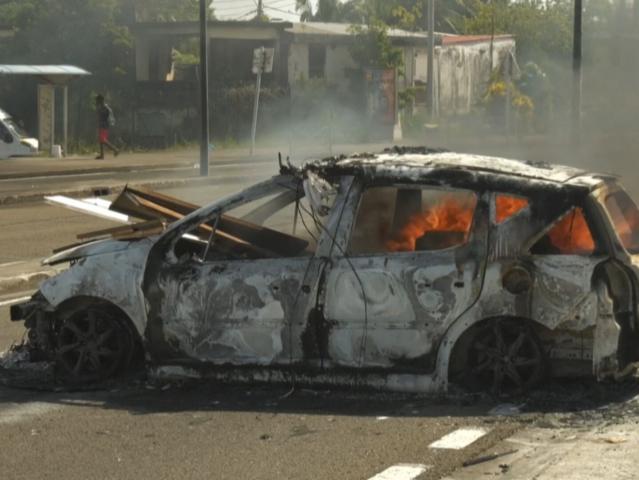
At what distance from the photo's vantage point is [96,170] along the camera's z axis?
30.0m

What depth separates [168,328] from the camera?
24.6ft

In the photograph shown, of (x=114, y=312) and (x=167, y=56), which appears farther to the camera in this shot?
(x=167, y=56)

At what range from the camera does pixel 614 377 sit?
7.16 m

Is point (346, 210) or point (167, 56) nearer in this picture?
point (346, 210)

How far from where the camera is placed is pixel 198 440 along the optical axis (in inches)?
252

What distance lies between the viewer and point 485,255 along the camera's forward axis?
700 centimetres

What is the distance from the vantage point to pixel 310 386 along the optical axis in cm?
729

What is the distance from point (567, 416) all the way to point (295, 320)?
1761mm

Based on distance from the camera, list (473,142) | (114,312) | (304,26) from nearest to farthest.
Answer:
(114,312) < (473,142) < (304,26)

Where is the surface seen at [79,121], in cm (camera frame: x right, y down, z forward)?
(-933, -462, 4485)

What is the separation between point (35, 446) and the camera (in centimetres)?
635

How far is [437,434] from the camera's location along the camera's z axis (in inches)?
251

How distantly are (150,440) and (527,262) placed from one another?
8.07 ft

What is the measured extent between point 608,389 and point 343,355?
65.8 inches

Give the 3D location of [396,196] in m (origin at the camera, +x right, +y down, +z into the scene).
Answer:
(0.51, -0.29, 7.63)

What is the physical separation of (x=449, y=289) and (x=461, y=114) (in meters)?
48.0

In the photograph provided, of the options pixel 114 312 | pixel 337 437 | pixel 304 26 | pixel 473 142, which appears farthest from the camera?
pixel 304 26

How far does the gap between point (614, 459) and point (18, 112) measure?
146ft

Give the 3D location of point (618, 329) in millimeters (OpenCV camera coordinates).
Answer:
(1781, 532, 6863)

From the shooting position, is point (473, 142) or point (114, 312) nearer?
point (114, 312)

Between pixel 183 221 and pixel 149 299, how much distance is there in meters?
0.56

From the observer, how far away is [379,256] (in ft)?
23.6
